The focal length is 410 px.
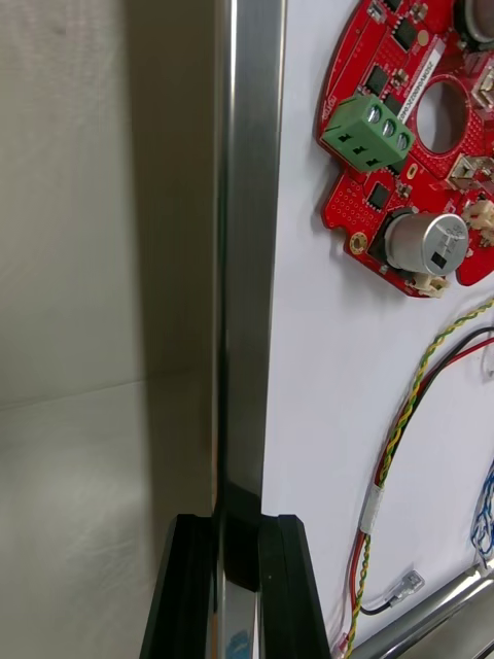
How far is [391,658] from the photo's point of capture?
309mm

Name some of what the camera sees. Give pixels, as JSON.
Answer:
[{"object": "board", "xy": [411, 154]}]
